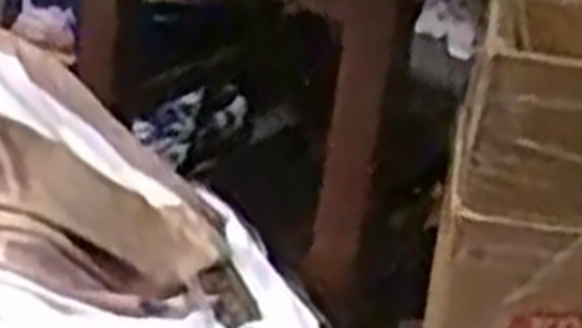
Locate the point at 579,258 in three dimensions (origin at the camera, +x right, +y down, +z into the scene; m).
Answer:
(0.209, 0.068, 0.907)

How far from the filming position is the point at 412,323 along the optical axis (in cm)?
129.2

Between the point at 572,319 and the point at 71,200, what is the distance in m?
0.399

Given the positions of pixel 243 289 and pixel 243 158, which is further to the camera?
pixel 243 158

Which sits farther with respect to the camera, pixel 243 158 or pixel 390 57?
pixel 243 158

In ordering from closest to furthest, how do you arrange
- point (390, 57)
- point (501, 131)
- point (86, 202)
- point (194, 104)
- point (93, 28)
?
point (501, 131) < point (86, 202) < point (390, 57) < point (93, 28) < point (194, 104)

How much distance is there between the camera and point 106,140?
3.499 feet

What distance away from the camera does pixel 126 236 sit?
3.281ft

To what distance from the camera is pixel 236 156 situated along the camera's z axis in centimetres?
142.4

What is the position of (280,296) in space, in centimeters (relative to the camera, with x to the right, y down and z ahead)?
(-1.0, 11.6, 110.7)

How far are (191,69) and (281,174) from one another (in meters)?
0.175

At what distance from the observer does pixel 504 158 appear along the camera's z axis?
93.3 centimetres

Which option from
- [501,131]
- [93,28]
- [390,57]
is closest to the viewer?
[501,131]

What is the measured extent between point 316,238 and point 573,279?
0.456 m

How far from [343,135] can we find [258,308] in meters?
0.263

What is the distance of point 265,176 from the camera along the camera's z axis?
4.553ft

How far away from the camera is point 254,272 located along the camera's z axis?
1.131m

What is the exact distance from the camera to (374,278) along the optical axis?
55.09 inches

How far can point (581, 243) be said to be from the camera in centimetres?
90.1

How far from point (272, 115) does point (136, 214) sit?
0.386 meters

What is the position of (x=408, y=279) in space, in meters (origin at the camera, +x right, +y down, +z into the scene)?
(0.128, 0.126, 1.359)

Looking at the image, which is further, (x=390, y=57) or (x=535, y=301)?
(x=390, y=57)

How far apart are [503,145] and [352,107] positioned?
329 mm
